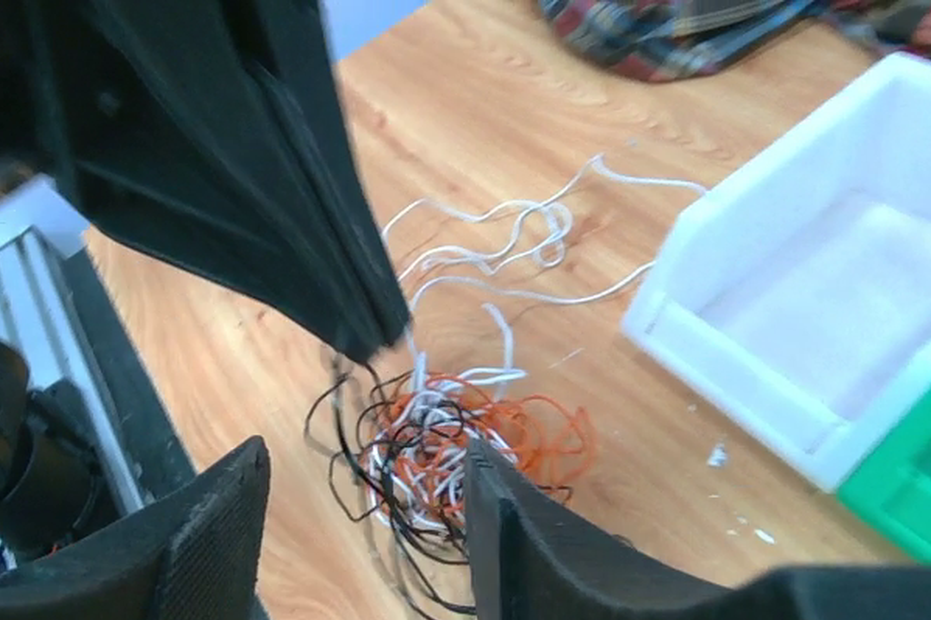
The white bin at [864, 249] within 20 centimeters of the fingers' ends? Nope
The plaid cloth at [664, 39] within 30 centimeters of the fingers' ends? Nope
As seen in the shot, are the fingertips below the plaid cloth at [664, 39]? Yep
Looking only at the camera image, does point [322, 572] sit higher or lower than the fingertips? Lower
